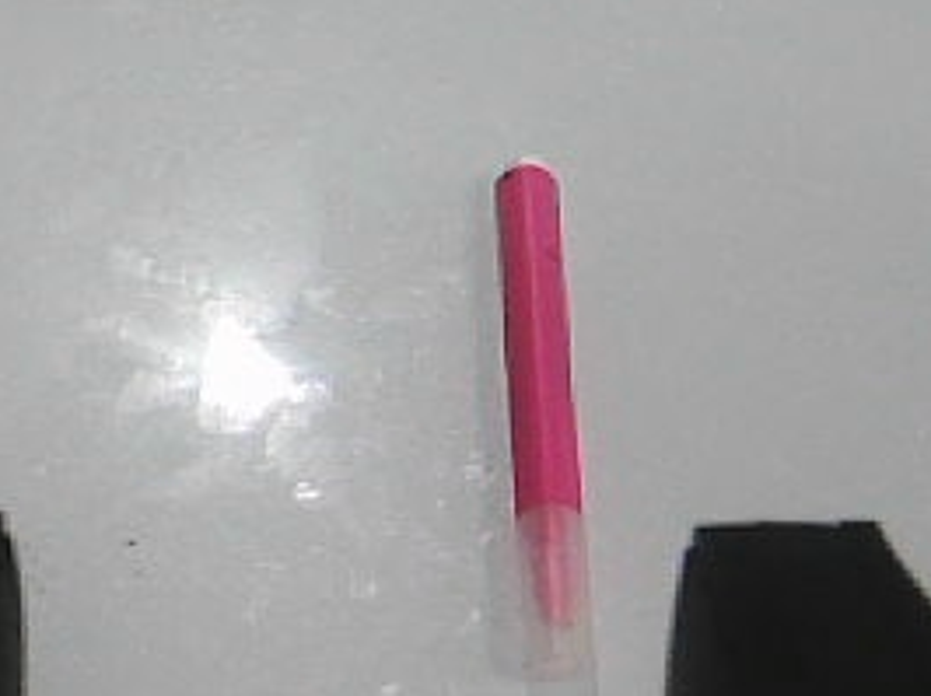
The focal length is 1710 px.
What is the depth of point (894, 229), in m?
0.43
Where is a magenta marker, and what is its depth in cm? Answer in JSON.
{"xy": [537, 309], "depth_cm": 40.4}
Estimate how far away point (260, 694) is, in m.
0.37
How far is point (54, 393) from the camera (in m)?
0.41
